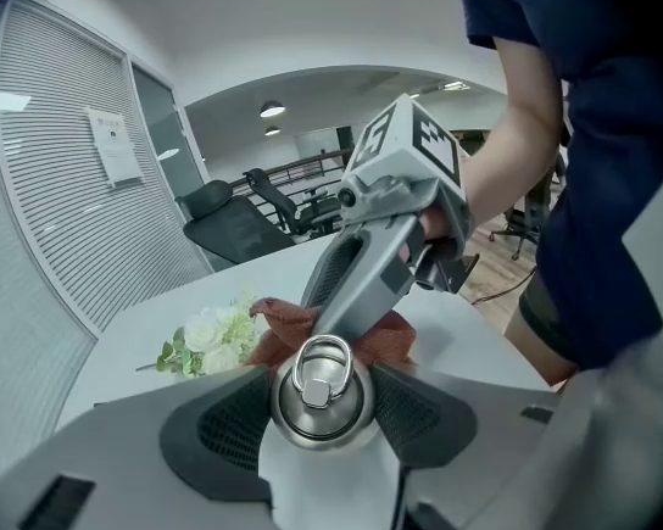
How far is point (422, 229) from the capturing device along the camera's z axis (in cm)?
11.9

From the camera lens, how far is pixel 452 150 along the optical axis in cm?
11.5

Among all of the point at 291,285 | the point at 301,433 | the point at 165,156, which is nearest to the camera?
the point at 301,433

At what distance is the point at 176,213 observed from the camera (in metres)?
1.15

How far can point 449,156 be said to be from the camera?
0.364ft

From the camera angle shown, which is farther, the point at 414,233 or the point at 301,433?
the point at 414,233

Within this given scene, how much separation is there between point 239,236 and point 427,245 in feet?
2.96

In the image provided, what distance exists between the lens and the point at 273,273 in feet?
1.41

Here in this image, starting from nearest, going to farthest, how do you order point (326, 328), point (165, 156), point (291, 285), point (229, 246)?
point (326, 328) < point (291, 285) < point (229, 246) < point (165, 156)

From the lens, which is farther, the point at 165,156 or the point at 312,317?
the point at 165,156

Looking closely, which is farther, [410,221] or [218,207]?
[218,207]

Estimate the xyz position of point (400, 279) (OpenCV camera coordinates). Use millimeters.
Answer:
(42, 9, 108)

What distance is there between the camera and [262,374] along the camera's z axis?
7.7cm

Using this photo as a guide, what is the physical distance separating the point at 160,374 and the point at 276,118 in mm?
4123

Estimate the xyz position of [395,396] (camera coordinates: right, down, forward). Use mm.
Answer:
(28, 55, 65)

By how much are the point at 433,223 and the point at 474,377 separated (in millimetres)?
200

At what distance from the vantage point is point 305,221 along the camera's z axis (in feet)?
5.94

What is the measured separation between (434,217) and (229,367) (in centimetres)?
22.9

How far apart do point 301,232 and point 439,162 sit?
6.231 ft

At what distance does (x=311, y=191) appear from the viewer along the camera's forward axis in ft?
6.48

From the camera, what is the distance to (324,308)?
11.2cm

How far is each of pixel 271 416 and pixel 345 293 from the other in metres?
0.08

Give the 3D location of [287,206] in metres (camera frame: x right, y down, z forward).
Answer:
(-0.446, -0.599, 1.797)
